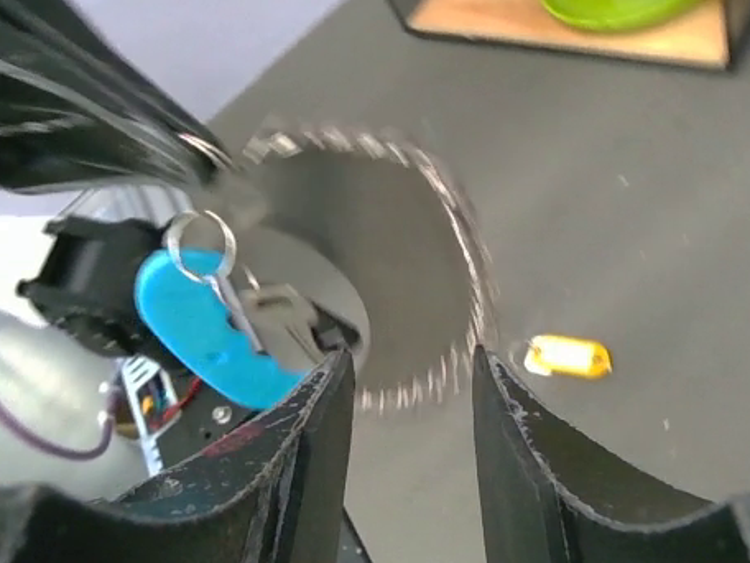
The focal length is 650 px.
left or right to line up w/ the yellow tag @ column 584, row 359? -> Right for the yellow tag @ column 584, row 359.
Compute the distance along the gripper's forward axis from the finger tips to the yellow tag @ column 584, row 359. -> Close to 5.1 inches.
